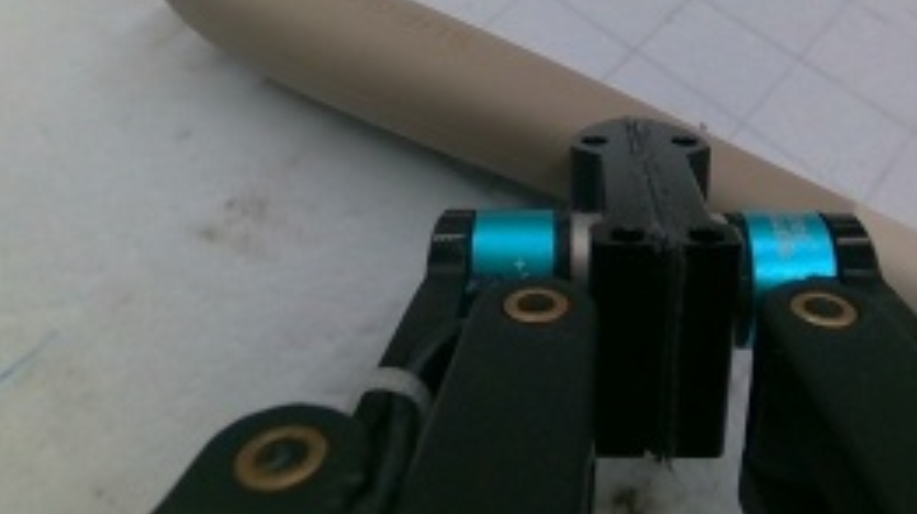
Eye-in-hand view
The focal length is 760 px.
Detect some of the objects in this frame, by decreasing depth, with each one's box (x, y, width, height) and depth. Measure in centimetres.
round metal object: [504, 287, 66, 38], 7.5 cm
round metal object: [791, 290, 67, 39], 7.4 cm
round metal object: [234, 427, 95, 66], 5.9 cm

